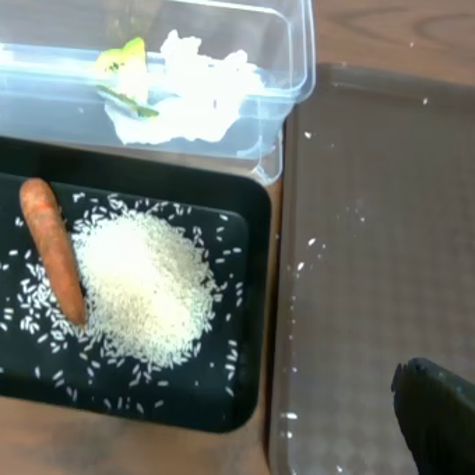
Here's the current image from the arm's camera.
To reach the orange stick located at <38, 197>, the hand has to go left.
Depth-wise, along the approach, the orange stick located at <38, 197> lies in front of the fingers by 25 cm.
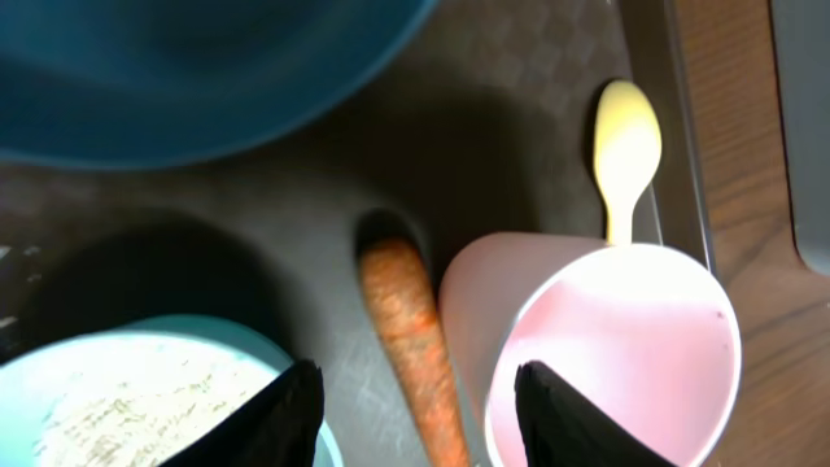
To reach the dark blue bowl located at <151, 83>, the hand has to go left.
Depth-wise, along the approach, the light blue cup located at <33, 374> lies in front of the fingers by 2 cm.
